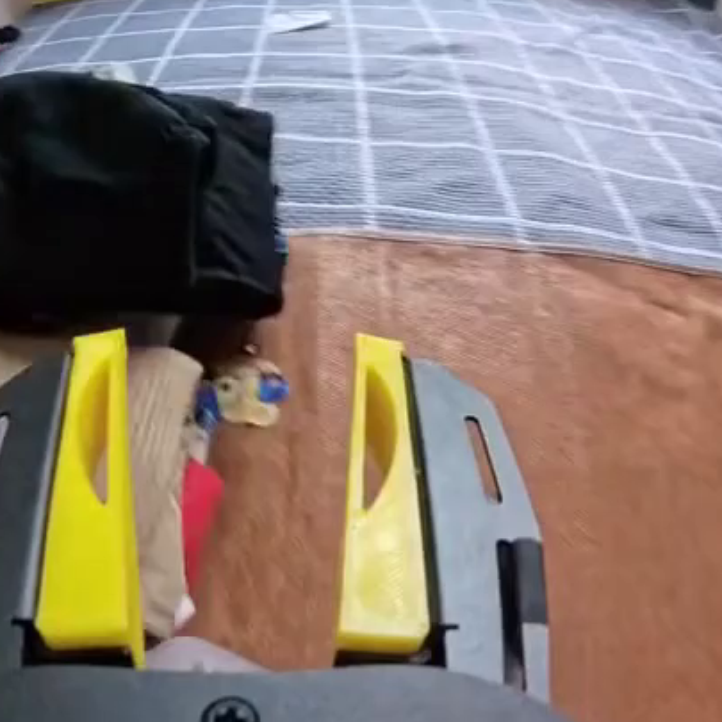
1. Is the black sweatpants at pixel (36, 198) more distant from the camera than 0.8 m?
no
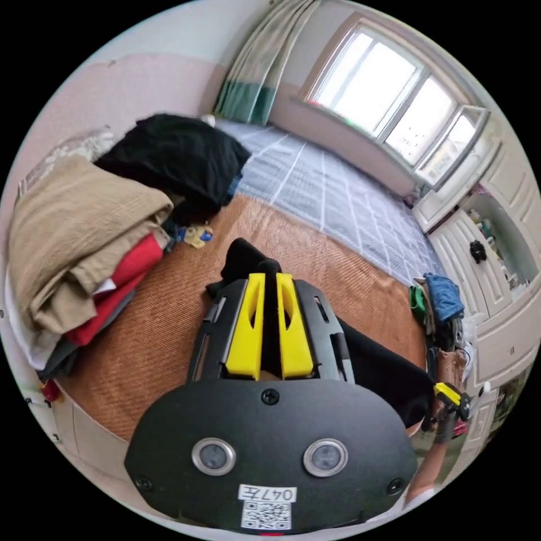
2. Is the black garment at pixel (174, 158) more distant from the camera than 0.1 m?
yes
